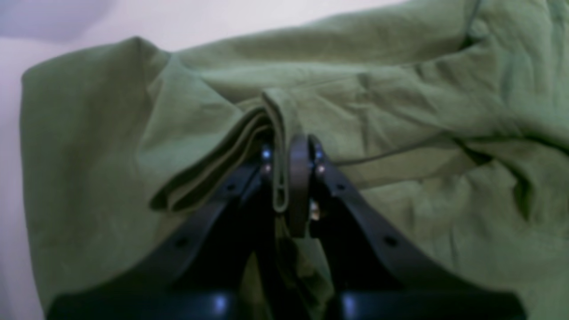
**Question:** Depth-wise, which is further back, the point at 547,170 or the point at 163,268?
**Answer:** I'd go with the point at 547,170.

**Question:** What's the camera depth reading for the point at 58,35?
**Answer:** 0.155 m or so.

**Question:** From where this photo was taken, how far away is the point at 438,77?
**Answer:** About 0.131 m from the camera.

**Question:** Tell me the distance between the camera and the point at 109,270.
**Answer:** It's roughly 0.129 m from the lens.

**Question:** Need depth of the point at 550,242 from the camera.
**Answer:** Approximately 0.123 m.

**Question:** distance from camera to the point at 112,66?
**Answer:** About 0.136 m from the camera.

